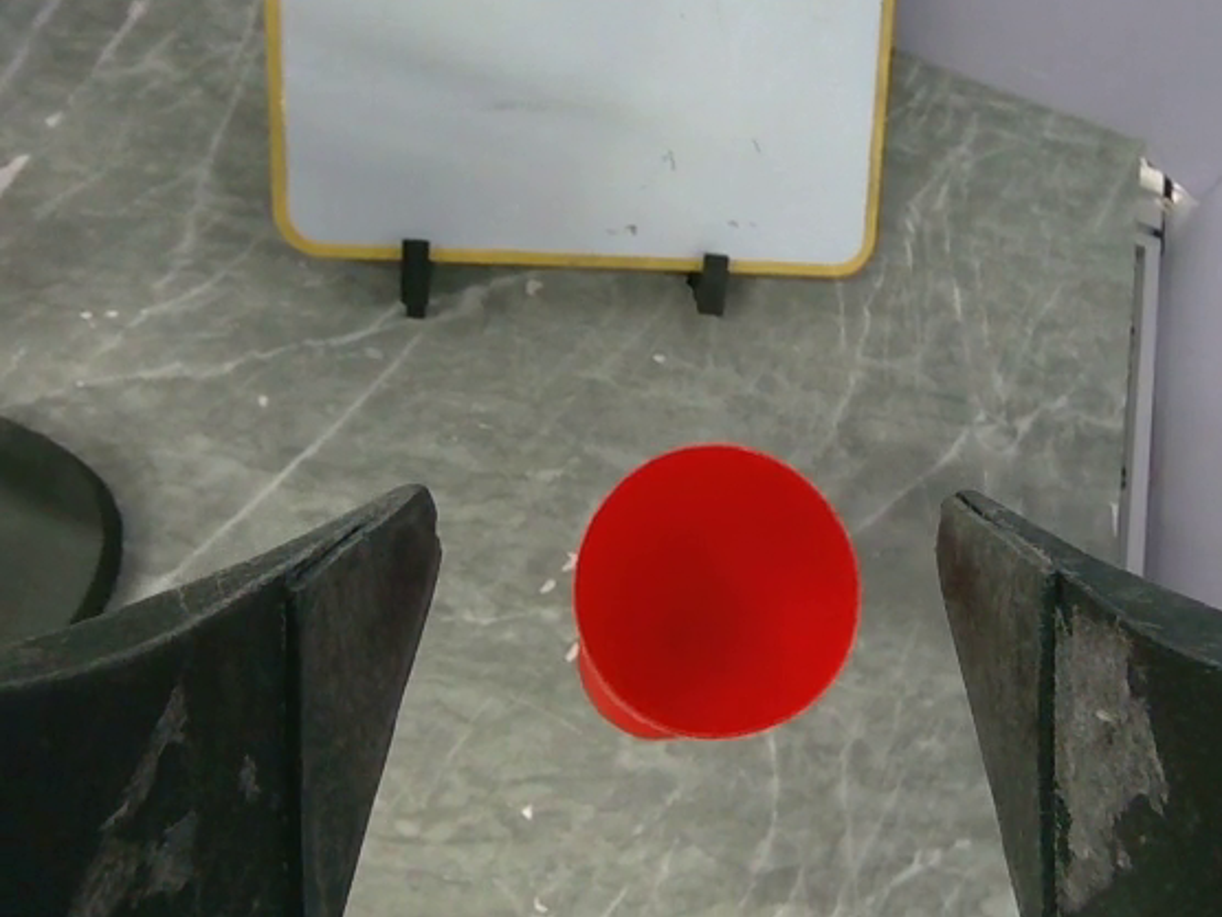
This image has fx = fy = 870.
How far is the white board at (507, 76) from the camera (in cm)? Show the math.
True size: about 29.9 cm
Edges: (271, 76), (886, 76)
Size in the image = 886 - 271 = 615 px
Distance from the camera = focal length * true size / size in the image = 870 * 29.9 / 615 = 42.3 cm
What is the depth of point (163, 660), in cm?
8.0
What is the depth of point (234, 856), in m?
0.087
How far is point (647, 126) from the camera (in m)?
0.431
